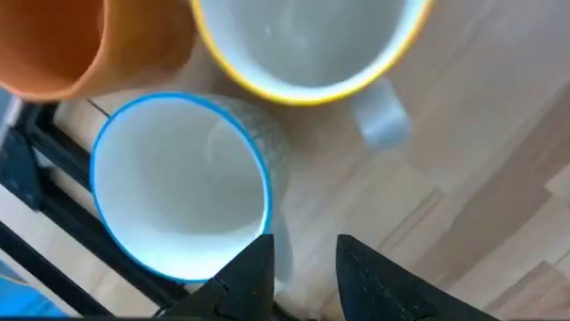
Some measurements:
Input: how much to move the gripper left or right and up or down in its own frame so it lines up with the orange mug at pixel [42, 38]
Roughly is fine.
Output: Move the gripper 15 centimeters left and 7 centimeters up.
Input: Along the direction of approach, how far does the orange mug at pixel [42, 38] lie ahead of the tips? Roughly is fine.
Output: Close to 12 centimeters.
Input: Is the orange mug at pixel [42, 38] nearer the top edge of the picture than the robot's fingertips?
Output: Yes.
